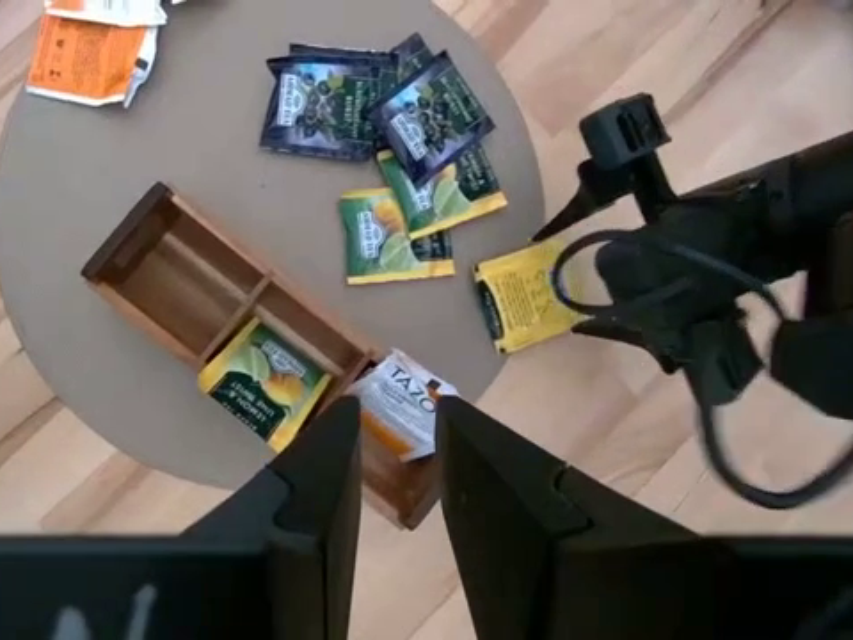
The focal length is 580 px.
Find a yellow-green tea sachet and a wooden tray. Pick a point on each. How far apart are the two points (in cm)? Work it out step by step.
Yellow-green tea sachet: pixel (388, 258), depth ≈ 39.6 cm
Wooden tray: pixel (183, 281), depth ≈ 37.9 cm
Gap across the image ≈ 13.7 cm
Depth gap = 39.6 - 37.9 = 1.7 cm
Total distance = √(gap across the image² + depth gap²) = √(13.7² + 1.7²) = 13.8 cm
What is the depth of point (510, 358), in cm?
41.0
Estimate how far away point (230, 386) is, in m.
0.333
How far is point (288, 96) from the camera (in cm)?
37.9
